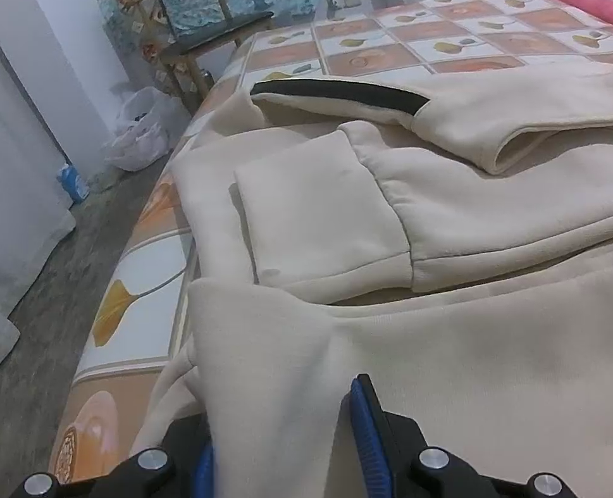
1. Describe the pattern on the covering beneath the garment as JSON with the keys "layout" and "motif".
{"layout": "checked squares", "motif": "leaves or petals"}
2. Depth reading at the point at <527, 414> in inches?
roughly 4.0 in
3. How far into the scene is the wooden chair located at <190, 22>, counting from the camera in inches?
roughly 67.6 in
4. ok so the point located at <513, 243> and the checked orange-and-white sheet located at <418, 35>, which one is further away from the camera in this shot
the checked orange-and-white sheet
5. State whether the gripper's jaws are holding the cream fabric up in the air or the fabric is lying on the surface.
lying on the surface
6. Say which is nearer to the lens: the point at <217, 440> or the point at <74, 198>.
the point at <217, 440>
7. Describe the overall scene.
A cream-coloured garment lies spread out on a surface covered with a patterned sheet, with black and blue gripper fingers at the bottom of the view. Behind it, a chair, a white plastic bag and pale curtain-like fabric can be seen around a grey floor.
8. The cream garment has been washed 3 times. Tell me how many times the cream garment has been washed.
3 times
